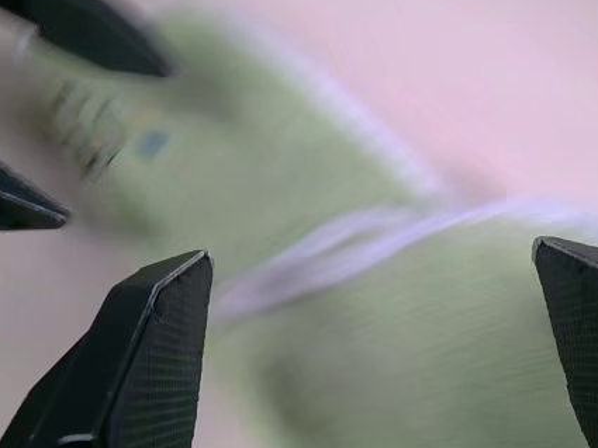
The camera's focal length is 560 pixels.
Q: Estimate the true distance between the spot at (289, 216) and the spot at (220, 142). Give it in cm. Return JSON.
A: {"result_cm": 5.2}
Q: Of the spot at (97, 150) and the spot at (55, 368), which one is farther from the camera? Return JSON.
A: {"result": "spot at (97, 150)"}
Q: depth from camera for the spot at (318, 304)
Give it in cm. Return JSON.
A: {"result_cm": 18.4}
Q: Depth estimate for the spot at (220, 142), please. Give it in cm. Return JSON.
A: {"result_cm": 23.8}
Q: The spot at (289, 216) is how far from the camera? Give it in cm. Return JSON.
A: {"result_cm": 21.1}
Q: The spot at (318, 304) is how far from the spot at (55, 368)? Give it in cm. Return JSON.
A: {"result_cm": 12.3}
